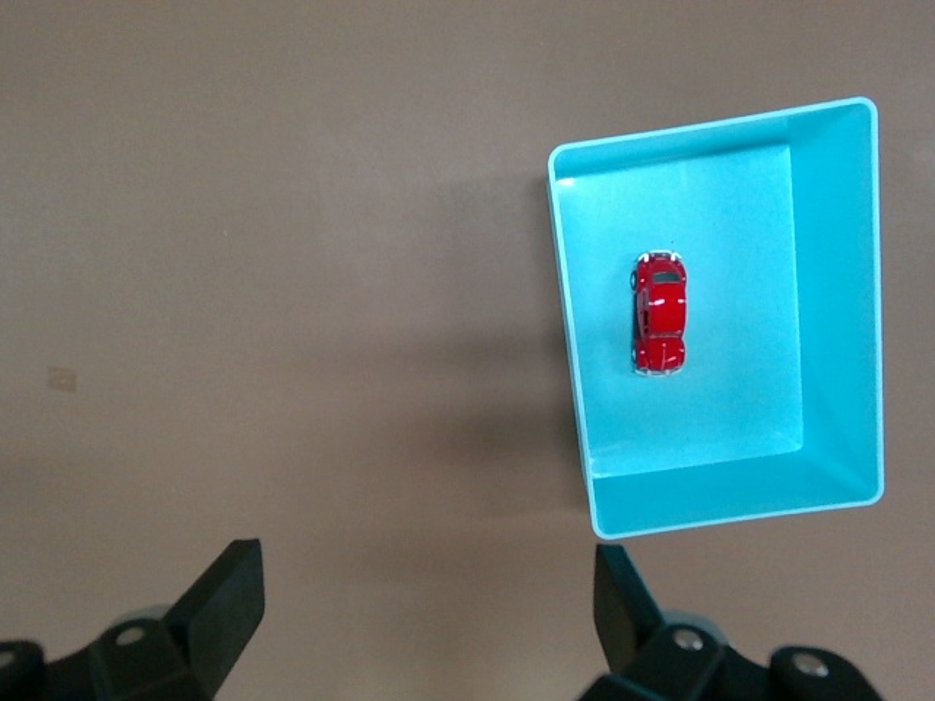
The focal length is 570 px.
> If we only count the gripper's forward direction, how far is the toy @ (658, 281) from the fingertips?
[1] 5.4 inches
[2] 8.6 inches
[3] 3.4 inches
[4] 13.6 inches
4
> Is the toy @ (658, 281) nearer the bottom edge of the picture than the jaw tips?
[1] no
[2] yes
1
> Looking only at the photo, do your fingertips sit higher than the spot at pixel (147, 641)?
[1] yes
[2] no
1
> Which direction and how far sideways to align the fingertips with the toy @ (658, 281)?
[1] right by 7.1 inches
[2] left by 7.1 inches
1
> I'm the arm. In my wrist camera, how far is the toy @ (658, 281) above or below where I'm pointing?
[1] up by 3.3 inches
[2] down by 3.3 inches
1
